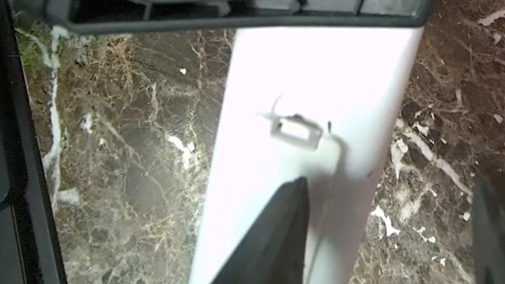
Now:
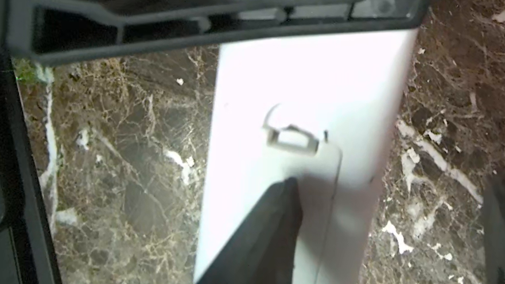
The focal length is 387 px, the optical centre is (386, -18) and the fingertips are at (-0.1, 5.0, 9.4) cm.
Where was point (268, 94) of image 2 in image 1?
[275, 83]
